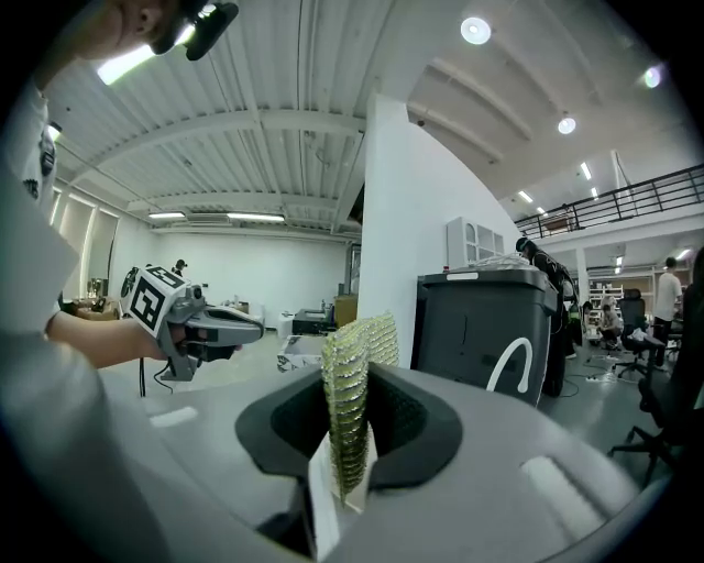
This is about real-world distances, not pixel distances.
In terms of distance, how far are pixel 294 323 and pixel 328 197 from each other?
2.139 metres

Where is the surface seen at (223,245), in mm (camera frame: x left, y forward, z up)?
(3183, 3443, 846)

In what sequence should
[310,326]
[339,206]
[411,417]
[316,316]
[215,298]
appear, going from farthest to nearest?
[215,298] > [339,206] > [316,316] > [310,326] > [411,417]

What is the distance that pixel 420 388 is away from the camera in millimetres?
68

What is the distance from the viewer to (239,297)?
350.1cm

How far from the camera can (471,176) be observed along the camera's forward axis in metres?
2.067

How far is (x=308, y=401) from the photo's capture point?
0.244 ft

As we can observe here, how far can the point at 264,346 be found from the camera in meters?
2.711

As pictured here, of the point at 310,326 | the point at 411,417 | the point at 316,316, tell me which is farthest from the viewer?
the point at 316,316

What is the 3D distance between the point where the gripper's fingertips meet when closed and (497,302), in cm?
59.7

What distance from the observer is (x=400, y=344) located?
721 mm

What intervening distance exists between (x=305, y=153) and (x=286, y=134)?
13.20 inches

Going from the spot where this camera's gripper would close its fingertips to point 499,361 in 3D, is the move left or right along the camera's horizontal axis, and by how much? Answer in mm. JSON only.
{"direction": "right", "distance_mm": 299}

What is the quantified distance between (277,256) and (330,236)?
1347mm

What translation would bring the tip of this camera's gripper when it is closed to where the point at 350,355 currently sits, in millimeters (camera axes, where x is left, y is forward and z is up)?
(-5, -21, 12)

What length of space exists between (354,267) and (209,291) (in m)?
3.708

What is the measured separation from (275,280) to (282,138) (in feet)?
9.772

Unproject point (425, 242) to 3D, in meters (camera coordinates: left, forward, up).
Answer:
(-0.810, 1.766, 0.426)

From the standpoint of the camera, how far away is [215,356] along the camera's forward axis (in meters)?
0.213

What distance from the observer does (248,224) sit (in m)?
3.515

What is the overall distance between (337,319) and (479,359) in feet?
4.729

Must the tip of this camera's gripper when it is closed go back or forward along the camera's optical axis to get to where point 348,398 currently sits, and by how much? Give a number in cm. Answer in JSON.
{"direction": "back", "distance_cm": 2.6}

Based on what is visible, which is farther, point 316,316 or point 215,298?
point 215,298

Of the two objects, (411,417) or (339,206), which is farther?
(339,206)

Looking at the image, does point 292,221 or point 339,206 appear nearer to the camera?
point 339,206

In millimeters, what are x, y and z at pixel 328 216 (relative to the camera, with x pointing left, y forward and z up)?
(515, 3279, 1322)

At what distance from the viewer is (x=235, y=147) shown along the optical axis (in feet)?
4.655
